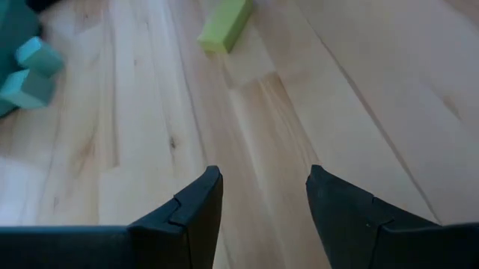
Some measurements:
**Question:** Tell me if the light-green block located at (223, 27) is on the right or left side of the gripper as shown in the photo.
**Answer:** Left

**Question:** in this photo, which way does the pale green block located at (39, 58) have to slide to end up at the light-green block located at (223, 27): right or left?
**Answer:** Right

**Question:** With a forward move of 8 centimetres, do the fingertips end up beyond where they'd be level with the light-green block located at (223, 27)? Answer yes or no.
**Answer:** No

